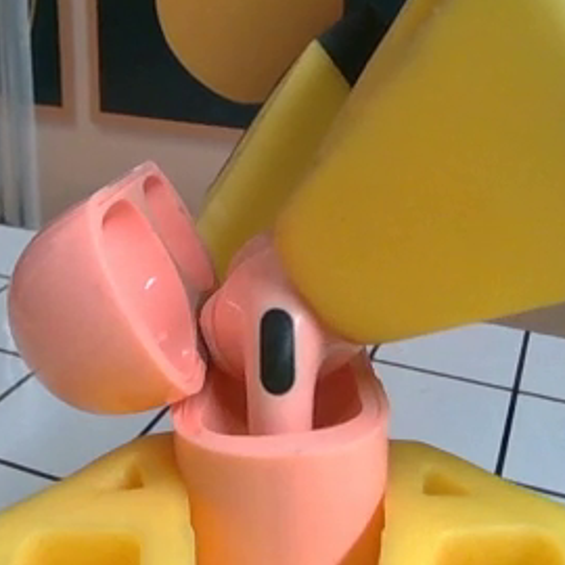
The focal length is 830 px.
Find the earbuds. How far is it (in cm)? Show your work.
Position in the image: (266, 352)
Opposite edges: (218, 287), (313, 401)
Size in pixels = sqrt((313 - 218)^2 + (401 - 287)^2) = 148 px
Actual size ≈ 1.5 cm
Depth = focal length * actual size / size in pixels = 830 * 1.5 / 148 = 8.4 cm
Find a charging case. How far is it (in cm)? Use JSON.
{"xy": [277, 522], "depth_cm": 7.1}
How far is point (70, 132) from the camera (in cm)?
82.5
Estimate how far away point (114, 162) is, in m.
0.816
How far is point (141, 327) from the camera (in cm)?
7.5
